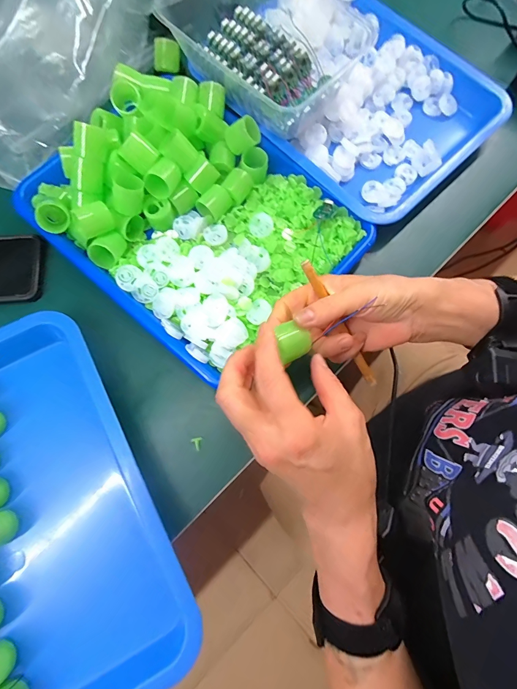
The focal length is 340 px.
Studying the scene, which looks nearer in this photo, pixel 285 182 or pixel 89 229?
pixel 89 229

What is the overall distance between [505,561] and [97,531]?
372mm

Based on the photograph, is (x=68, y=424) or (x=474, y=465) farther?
(x=68, y=424)

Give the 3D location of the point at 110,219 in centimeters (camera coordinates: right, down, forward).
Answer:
(-14.9, -12.6, 34.3)

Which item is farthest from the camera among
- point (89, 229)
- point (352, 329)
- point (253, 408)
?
point (89, 229)

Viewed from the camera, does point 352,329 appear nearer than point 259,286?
Yes

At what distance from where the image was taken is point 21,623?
0.975 ft

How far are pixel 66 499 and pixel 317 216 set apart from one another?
1.327 ft

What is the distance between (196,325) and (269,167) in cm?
21.5

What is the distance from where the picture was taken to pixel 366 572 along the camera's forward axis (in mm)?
226

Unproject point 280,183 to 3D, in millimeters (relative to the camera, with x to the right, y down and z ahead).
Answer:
(25, -186, 391)

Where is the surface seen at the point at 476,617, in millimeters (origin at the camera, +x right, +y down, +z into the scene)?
(127, 159, 200)

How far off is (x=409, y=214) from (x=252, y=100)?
0.215 meters

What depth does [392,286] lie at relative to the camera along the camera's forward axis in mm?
270

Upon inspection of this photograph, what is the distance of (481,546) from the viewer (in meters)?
0.208

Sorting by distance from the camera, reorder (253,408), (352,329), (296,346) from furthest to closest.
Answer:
(352,329) > (296,346) > (253,408)

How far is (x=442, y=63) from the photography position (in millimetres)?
427

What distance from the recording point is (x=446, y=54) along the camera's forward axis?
422 millimetres

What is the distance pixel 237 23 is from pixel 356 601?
579 millimetres

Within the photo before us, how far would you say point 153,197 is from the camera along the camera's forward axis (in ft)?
1.180

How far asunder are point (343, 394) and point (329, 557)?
0.111 m

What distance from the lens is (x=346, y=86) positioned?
42.3 cm

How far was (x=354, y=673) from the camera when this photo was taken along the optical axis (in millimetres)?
227
